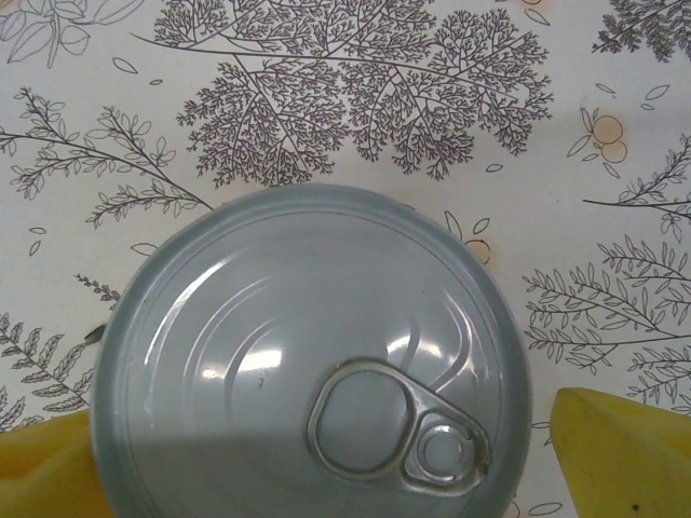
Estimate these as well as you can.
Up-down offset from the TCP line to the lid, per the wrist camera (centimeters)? up 2.5 cm
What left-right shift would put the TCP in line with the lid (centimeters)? left 0.8 cm
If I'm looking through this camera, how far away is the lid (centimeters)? about 7.2 cm
